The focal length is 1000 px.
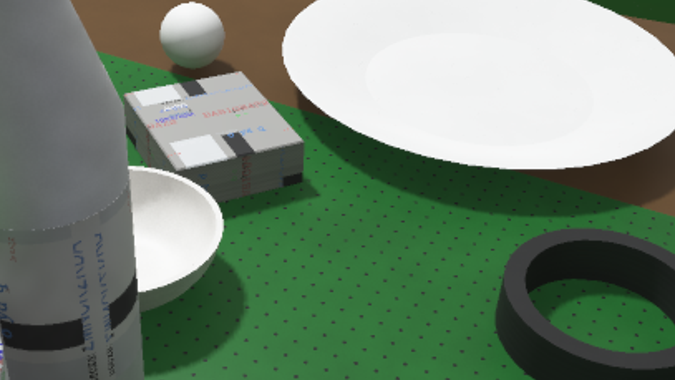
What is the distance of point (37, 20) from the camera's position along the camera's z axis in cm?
28.6

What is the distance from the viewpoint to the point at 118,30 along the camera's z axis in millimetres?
676

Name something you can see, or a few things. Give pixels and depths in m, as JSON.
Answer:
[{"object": "bottle", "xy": [35, 161], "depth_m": 0.294}, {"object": "ball", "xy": [191, 35], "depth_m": 0.610}]

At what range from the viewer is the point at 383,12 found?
0.69 meters

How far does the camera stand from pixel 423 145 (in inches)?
21.71

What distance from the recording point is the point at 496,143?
0.58m

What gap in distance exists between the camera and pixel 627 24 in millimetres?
678

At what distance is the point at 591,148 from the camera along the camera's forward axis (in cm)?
56.2
